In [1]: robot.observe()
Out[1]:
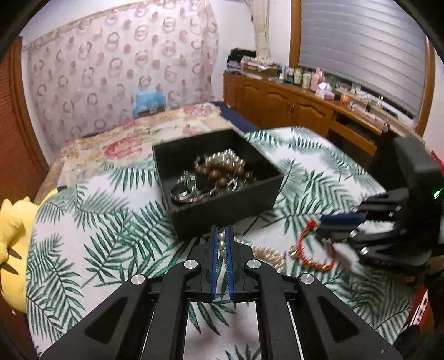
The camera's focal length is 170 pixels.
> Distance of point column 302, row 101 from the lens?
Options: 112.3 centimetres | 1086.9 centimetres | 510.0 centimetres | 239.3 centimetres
112.3 centimetres
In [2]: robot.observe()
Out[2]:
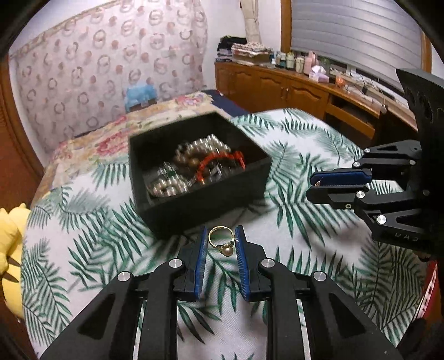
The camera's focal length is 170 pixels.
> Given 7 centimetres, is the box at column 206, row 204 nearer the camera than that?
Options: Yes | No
No
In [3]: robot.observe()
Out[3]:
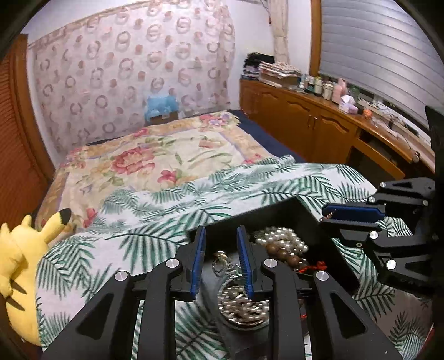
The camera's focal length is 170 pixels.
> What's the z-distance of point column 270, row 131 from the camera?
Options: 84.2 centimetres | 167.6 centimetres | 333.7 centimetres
167.6 centimetres
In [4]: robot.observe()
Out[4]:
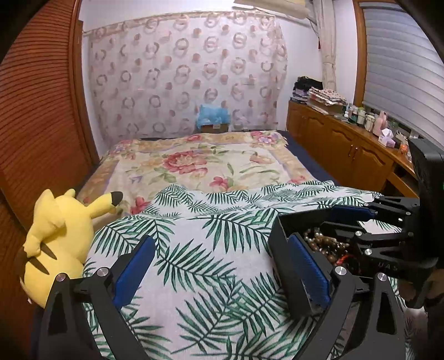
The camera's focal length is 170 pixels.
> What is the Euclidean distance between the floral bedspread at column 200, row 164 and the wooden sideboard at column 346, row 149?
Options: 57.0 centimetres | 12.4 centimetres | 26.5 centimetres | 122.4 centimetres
122.4 centimetres
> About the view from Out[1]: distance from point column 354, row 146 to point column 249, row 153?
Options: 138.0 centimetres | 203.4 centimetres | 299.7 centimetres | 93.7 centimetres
138.0 centimetres
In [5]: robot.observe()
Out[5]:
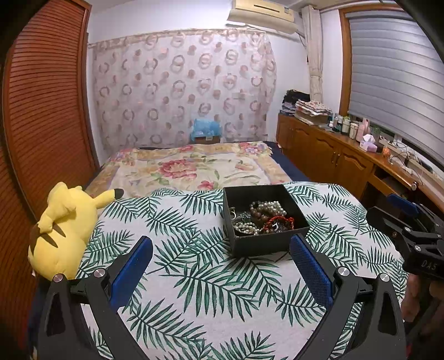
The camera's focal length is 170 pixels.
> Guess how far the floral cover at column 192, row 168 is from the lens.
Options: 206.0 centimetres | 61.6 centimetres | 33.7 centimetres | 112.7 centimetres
112.7 centimetres
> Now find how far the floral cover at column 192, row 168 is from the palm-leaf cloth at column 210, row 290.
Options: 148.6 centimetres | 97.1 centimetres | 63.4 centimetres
97.1 centimetres
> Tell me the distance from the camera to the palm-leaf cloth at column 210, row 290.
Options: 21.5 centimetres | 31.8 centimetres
21.5 centimetres
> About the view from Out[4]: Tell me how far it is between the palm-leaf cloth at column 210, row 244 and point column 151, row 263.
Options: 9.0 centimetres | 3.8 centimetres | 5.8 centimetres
9.0 centimetres
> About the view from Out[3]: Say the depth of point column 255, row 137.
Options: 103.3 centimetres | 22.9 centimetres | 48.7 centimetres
103.3 centimetres
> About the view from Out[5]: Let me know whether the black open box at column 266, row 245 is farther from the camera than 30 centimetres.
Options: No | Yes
No
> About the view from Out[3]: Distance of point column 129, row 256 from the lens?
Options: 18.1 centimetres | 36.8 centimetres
18.1 centimetres
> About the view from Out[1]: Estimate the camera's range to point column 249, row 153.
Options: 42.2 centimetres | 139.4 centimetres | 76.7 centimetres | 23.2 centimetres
23.2 centimetres
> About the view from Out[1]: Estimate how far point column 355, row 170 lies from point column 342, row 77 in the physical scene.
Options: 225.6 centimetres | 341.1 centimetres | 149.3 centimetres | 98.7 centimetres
149.3 centimetres
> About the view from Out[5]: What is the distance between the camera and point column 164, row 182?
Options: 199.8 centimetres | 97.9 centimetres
97.9 centimetres
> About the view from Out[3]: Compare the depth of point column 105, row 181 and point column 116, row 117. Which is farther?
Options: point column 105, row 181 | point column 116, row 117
point column 116, row 117
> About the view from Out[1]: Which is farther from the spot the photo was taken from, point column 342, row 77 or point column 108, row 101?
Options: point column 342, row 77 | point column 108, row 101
point column 108, row 101
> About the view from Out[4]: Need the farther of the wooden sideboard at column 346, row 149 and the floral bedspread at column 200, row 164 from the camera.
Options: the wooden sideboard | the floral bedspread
the wooden sideboard
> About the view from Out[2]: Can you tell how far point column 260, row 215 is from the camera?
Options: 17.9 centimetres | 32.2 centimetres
17.9 centimetres
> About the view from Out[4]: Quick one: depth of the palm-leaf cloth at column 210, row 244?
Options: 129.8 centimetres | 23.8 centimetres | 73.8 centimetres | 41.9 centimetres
23.8 centimetres
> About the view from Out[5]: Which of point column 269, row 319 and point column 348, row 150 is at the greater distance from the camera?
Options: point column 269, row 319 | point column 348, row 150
point column 348, row 150
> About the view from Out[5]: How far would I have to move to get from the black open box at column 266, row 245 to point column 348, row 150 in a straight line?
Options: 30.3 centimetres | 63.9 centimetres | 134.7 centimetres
134.7 centimetres
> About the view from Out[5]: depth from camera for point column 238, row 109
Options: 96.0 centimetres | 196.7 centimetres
196.7 centimetres
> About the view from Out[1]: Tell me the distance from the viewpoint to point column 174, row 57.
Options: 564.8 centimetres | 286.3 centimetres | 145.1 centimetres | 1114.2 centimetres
145.1 centimetres
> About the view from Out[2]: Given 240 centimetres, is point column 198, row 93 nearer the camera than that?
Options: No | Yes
Yes
